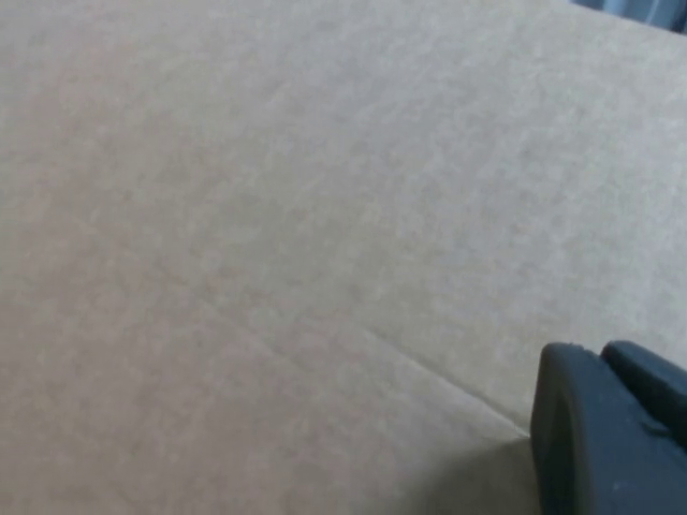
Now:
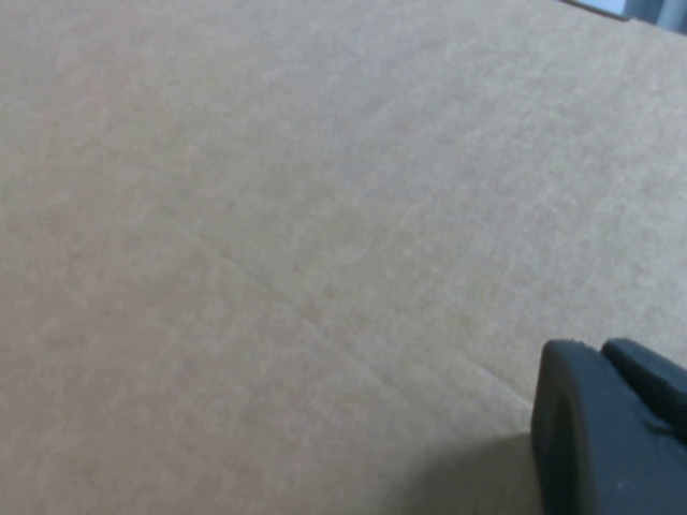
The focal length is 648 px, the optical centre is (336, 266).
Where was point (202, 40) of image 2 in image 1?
[101, 35]
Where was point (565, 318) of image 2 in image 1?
[445, 277]
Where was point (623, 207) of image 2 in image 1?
[501, 169]
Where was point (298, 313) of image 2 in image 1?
[194, 294]
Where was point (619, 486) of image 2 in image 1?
on the gripper
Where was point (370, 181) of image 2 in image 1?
[266, 162]
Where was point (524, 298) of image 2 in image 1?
[408, 262]
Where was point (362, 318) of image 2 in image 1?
[255, 293]
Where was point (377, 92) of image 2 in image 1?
[273, 76]
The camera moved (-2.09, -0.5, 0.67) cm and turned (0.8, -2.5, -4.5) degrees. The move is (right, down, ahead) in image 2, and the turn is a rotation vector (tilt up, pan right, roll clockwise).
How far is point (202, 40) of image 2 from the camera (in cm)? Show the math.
Match in image 1: (101, 35)
Lens distortion: small
Corrected for the turn = (101, 35) rotated by (-0.8, 2.5, 4.5) degrees = (152, 32)
Parallax in x = 152 − 202 = -50 px
Pixels from centre = 152 − 336 = -184 px
Depth = (focal length × move right − pixels from centre × move ahead) / parallax = (648 × (-2.09) − (-184) × 0.67) / (-50) = (-1354.32 − (-123.28)) / (-50) = -1231.04 / (-50) = 24.6 cm
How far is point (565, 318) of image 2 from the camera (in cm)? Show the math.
Match in image 1: (445, 277)
Lens distortion: small
Corrected for the turn = (445, 277) rotated by (-0.8, 2.5, 4.5) degrees = (473, 296)
Parallax in x = 473 − 565 = -92 px
Pixels from centre = 473 − 336 = 137 px
Depth = (focal length × move right − pixels from centre × move ahead) / parallax = (648 × (-2.09) − 137 × 0.67) / (-92) = (-1354.32 − 91.79) / (-92) = -1446.11 / (-92) = 15.7 cm
